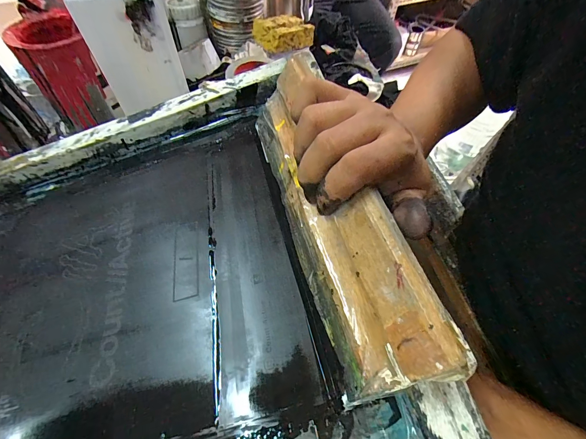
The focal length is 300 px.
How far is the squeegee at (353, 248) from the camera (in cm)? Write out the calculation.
Endpoints: (277, 90), (374, 400)
Actual size ≈ 23.6 cm
Apparent size = √((374 - 277)² + (400 - 90)²) = 325 px
Distance from the camera = focal length · actual size / apparent size = 300 · 23.6 / 325 = 21.8 cm
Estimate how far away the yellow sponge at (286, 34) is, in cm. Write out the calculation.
Endpoints: (253, 38), (314, 29)
Actual size ≈ 11.3 cm
Apparent size = √((314 - 253)² + (38 - 29)²) = 62 px
Distance from the camera = focal length · actual size / apparent size = 300 · 11.3 / 62 = 54.7 cm
